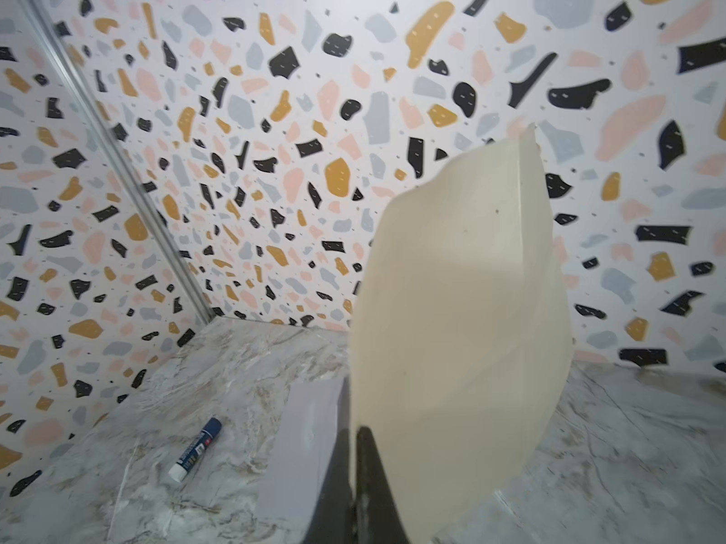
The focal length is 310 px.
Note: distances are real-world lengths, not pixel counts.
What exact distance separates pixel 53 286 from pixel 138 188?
28.1cm

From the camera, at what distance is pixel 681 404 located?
1.376 feet

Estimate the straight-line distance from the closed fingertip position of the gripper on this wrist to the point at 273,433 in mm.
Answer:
509

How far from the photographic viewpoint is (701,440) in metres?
0.381

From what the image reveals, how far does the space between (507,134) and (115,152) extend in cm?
86.7

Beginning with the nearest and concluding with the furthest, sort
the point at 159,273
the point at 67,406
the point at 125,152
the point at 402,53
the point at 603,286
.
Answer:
the point at 402,53
the point at 603,286
the point at 67,406
the point at 125,152
the point at 159,273

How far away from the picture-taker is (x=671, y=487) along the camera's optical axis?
13.82 inches

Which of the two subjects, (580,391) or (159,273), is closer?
(580,391)

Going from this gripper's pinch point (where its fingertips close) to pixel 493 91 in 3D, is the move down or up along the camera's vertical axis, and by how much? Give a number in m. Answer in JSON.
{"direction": "up", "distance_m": 0.267}

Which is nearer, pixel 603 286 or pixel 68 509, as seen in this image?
pixel 603 286

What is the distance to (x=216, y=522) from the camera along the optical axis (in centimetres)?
43.2

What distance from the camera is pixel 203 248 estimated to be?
81.3 cm

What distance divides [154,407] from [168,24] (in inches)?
28.12

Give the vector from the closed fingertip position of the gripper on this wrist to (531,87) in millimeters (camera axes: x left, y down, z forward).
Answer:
(-210, -262, 284)

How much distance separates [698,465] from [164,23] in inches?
38.63

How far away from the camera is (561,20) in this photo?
1.114 ft

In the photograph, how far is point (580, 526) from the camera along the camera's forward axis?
0.341m

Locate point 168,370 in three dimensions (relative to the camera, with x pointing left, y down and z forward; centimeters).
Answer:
(49.3, 23.2, 76.1)

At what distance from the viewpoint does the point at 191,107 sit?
601mm

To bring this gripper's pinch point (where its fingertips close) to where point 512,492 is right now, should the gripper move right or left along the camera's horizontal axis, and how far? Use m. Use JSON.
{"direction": "right", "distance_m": 0.186}

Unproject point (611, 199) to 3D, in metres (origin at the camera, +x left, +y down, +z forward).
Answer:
(-0.319, -0.088, 0.402)

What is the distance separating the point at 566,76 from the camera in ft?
1.184

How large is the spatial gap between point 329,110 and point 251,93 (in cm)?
15.7

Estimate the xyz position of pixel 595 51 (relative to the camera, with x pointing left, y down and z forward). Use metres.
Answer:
(-0.255, -0.227, 0.341)

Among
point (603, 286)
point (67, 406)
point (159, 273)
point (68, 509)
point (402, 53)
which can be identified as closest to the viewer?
point (402, 53)

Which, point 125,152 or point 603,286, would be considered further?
point 125,152

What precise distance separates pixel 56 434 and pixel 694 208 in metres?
1.170
